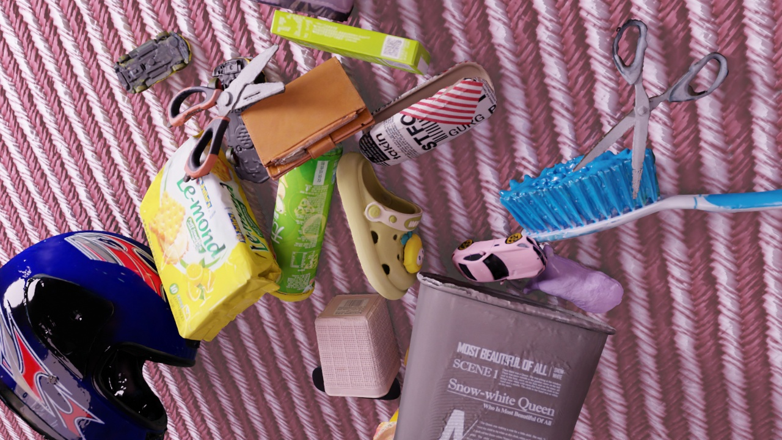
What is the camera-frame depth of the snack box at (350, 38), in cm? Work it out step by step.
Edge pixels: (271, 21), (430, 60)
Real size across the line of sight ≈ 17.5 cm
Size in the image = sqrt((430 - 271)^2 + (60 - 21)^2) = 164 px
Focal length ≈ 560 px
Distance = focal length * real size / size in the image = 560 * 17.5 / 164 = 59.8 cm
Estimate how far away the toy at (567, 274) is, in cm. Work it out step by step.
Edge pixels: (543, 270), (619, 304)
Real size across the line of sight ≈ 9.8 cm
Size in the image = sqrt((619 - 543)^2 + (304 - 270)^2) = 83 px
Distance = focal length * real size / size in the image = 560 * 9.8 / 83 = 66.1 cm
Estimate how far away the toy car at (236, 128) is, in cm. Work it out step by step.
Edge pixels: (239, 57), (243, 179)
Real size across the line of sight ≈ 15.3 cm
Size in the image = sqrt((243 - 239)^2 + (179 - 57)^2) = 122 px
Distance = focal length * real size / size in the image = 560 * 15.3 / 122 = 70.2 cm
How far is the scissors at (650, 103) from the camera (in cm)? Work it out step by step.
Edge pixels: (636, 19), (575, 170)
Real size across the line of sight ≈ 16.1 cm
Size in the image = sqrt((636 - 575)^2 + (170 - 19)^2) = 163 px
Distance = focal length * real size / size in the image = 560 * 16.1 / 163 = 55.3 cm
